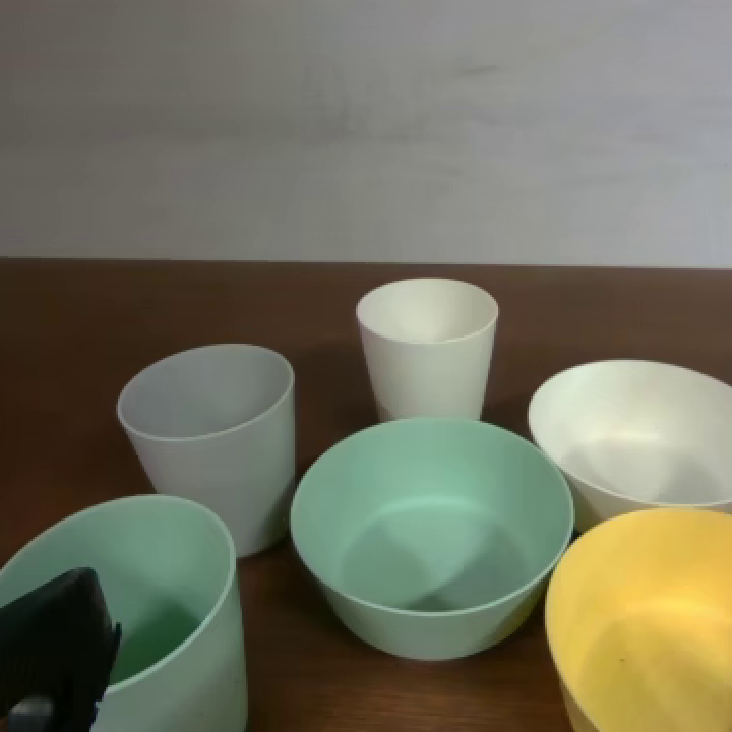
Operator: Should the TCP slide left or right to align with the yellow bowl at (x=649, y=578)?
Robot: Right
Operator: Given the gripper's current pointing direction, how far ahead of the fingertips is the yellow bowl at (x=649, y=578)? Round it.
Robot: 14 cm
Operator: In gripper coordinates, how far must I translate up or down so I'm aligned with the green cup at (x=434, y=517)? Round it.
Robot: Down 14 cm
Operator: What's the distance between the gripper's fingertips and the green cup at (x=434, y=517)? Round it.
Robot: 24 cm
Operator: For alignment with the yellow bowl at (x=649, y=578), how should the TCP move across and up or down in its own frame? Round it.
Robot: Right 9 cm, down 13 cm
